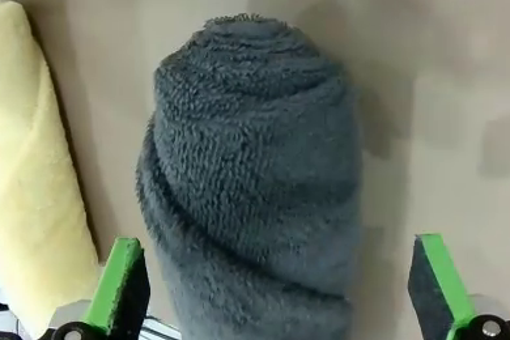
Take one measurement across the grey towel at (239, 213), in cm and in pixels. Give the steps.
Real span ≈ 7.5 cm
Edges: (143, 213), (358, 213)
Span in the image = 358 - 143 = 215 px
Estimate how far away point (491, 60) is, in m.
0.156
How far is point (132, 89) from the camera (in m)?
0.244
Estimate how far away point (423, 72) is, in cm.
17.0
